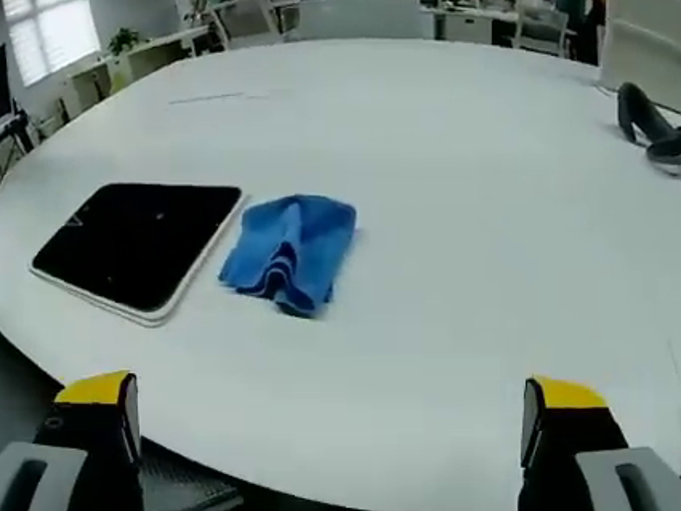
### the depth at the spot at column 358, row 151? Reply in plain English.
Estimated at 366 millimeters.

### From the camera, how far is the spot at column 276, row 309? Reply in plain English.
Estimated at 219 millimeters.

### In this picture, how far from the camera is the spot at column 273, row 151? Reply in plain English.
382 millimeters or so.

### Kindly provide the distance between the spot at column 489, row 311 and the spot at column 199, row 287. Reply in plain English.
Approximately 205 millimeters.

### Estimate how far from the lens the spot at column 165, row 385 is. Reply in plain English.
Looks like 178 millimeters.

